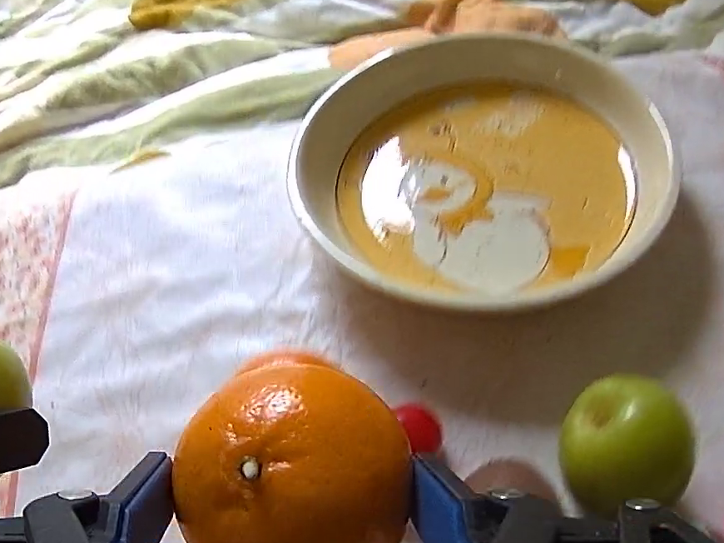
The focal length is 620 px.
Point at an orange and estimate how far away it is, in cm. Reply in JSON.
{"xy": [293, 469], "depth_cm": 11.8}
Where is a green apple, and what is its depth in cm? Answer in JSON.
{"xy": [626, 435], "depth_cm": 18.1}
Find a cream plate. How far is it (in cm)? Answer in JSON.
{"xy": [483, 266], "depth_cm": 28.0}
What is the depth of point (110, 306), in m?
0.35
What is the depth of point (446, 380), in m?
0.26
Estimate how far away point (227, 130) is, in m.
0.69
